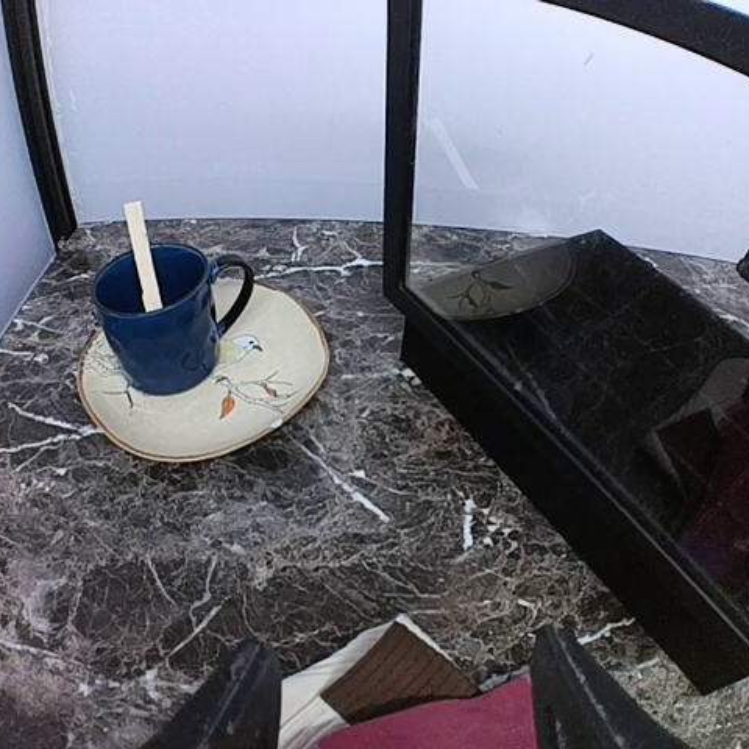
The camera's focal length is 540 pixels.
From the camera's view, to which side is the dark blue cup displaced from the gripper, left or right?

Left.

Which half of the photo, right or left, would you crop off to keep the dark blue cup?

Right.

